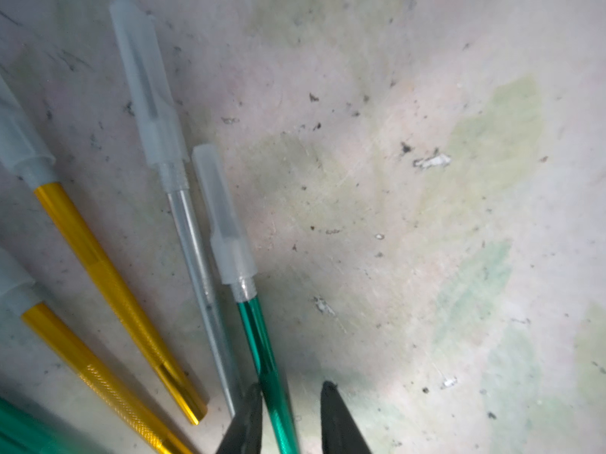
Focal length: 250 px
The capped green knife seen at (250, 326) appears at a camera distance of 87mm.
The point at (225, 73) sits 80mm from the camera.
Measured in 3D, the distance from the point at (111, 73) to the capped green knife seen at (250, 326) is 88mm.
The camera sees the point at (30, 341) at a depth of 89mm.
The range from the camera to the point at (111, 73) is 78mm.
